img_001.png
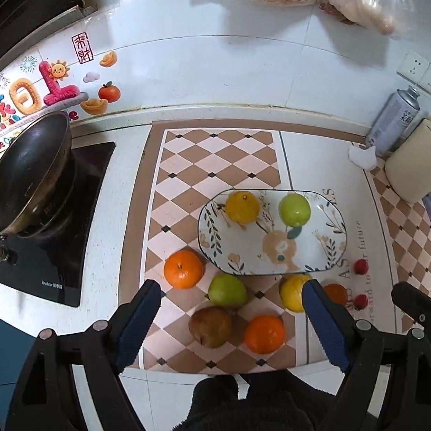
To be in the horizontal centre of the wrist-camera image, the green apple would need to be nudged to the left.
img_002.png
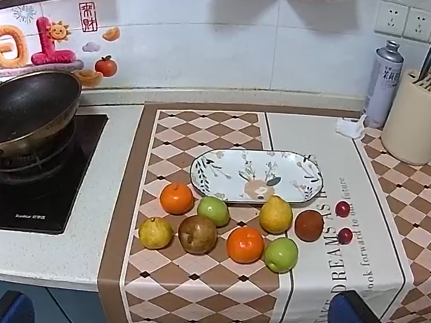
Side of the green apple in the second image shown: right.
